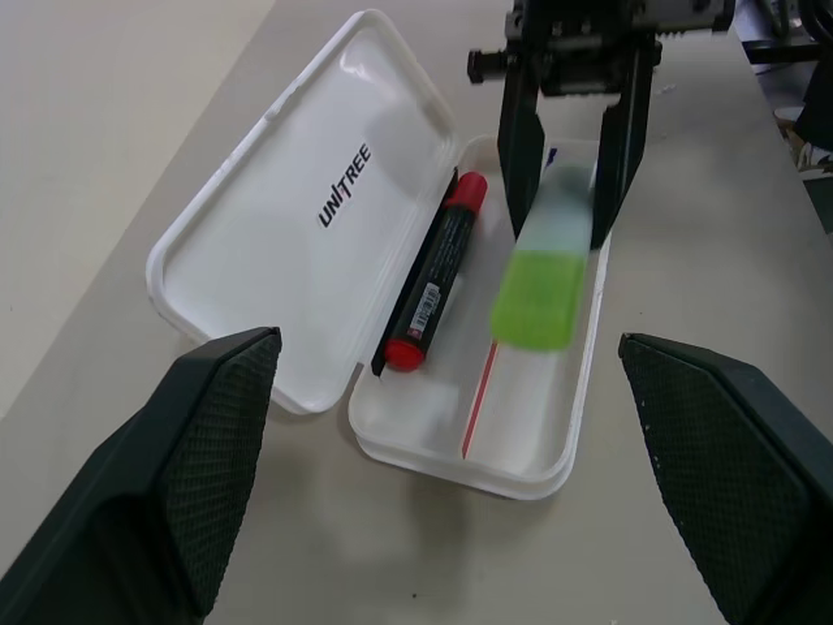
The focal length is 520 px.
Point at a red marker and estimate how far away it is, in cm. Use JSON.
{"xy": [406, 348], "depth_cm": 21.3}
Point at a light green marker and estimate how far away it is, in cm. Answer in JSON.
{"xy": [539, 298], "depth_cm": 16.1}
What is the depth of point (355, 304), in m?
0.221
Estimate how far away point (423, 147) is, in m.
0.277
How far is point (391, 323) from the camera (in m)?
0.225
